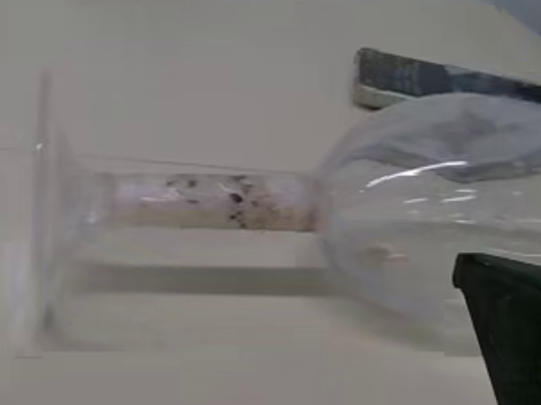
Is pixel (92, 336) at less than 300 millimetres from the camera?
Yes.

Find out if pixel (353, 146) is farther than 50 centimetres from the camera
No.

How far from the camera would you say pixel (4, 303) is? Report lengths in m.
Approx. 0.197 metres.

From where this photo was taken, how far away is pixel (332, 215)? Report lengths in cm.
Approx. 23.7 centimetres.

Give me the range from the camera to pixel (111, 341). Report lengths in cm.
Approx. 19.4 centimetres.

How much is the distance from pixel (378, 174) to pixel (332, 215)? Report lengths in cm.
Approx. 2.2 centimetres.

